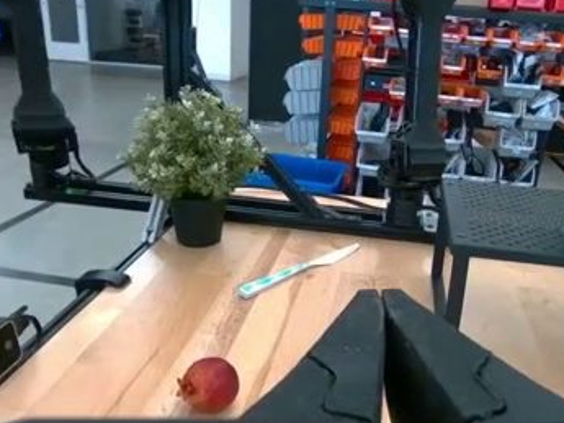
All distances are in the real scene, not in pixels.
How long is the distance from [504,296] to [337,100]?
229.2 centimetres

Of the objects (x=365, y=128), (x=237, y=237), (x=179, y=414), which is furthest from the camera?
(x=365, y=128)

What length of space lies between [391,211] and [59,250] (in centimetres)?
222.6

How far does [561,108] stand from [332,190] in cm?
114.9

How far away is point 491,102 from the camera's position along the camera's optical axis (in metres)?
2.297

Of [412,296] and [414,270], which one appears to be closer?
[412,296]

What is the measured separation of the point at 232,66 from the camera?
5.022m

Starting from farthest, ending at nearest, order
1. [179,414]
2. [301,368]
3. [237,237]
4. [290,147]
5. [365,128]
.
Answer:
[290,147] → [365,128] → [237,237] → [179,414] → [301,368]

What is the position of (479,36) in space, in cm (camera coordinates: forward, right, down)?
(220.8, 85.2, -75.3)

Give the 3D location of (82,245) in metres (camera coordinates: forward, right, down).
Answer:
(2.726, -0.994, 0.174)

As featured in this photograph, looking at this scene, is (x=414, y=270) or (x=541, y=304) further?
(x=414, y=270)

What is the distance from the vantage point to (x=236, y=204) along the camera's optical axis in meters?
0.895

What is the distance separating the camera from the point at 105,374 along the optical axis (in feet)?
1.662

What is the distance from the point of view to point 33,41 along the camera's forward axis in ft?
2.786

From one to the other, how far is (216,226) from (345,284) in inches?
8.35

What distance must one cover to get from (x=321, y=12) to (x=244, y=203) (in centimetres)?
217.6

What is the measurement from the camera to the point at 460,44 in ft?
7.328

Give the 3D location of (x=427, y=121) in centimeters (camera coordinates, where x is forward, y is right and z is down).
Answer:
(76.2, 21.4, -13.2)

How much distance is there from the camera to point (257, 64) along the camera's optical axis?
463.9cm

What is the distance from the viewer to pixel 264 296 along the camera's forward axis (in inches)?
25.69

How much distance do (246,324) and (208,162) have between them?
21.8cm

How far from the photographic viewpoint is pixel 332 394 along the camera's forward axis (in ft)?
0.202

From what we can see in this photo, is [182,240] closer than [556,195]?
No
